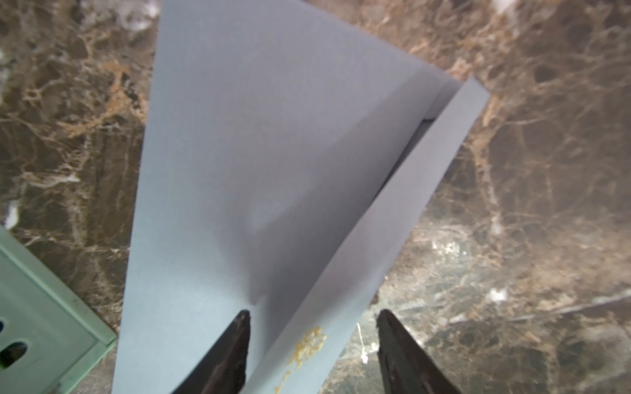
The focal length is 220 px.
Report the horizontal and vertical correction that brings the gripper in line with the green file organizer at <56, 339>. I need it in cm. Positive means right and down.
[-11.7, +1.0]

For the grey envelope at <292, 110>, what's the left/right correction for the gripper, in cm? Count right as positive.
-0.8

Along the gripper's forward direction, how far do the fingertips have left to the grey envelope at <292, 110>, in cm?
2.0

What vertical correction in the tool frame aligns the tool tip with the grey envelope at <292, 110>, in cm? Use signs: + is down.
-7.9

